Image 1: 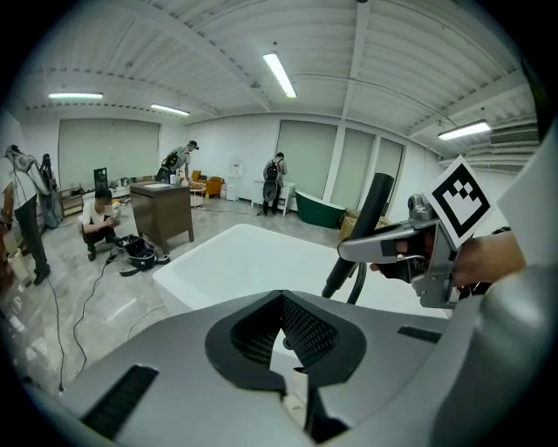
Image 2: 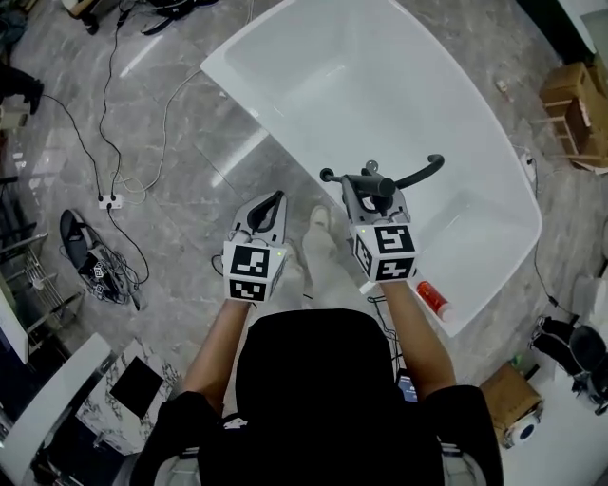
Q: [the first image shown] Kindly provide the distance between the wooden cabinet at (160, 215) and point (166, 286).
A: Best guess: 3.7 ft.
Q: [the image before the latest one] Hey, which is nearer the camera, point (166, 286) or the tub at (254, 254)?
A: It looks like point (166, 286) is nearer.
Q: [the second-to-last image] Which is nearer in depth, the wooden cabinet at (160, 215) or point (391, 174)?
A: The wooden cabinet at (160, 215) sits closer.
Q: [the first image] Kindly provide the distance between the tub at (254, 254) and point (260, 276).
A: The distance is about 0.6 ft.
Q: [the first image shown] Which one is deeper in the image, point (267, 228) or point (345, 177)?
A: Point (345, 177) is deeper.
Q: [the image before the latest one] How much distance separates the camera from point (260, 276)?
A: Roughly 3.4 ft from the viewpoint.
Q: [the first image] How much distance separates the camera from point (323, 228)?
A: It's 10.3 ft away.
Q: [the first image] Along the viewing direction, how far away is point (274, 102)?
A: It's 9.1 ft away.
